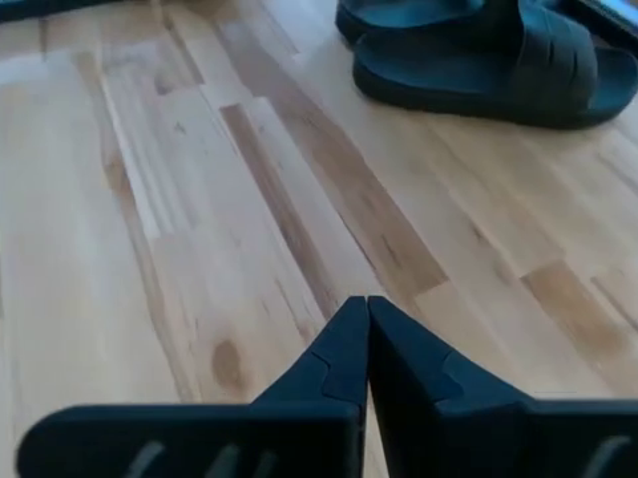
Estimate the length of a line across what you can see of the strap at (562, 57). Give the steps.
Real size ≈ 6.2 cm
Endpoints: (518, 52), (596, 61)
Apparent size = √((596 - 518)² + (61 - 52)²) = 79 px
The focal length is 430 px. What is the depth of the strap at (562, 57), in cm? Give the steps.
Distance from the camera = focal length × real size / apparent size = 430 × 6.2 / 79 = 33.7 cm
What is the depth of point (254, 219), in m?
0.31
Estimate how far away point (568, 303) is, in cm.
28.2
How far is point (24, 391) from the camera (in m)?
0.24
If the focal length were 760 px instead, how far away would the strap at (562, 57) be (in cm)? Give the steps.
Distance from the camera = focal length × real size / apparent size = 760 × 6.2 / 79 = 59.6 cm
